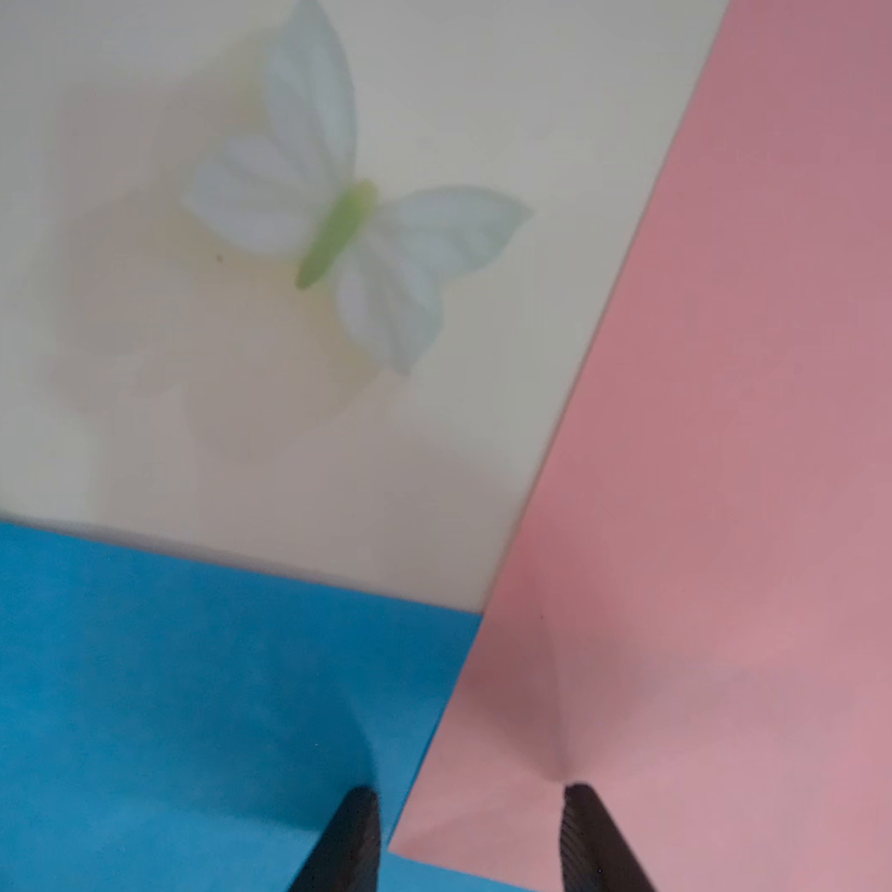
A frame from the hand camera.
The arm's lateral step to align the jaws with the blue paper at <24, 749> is 3 inches to the left.
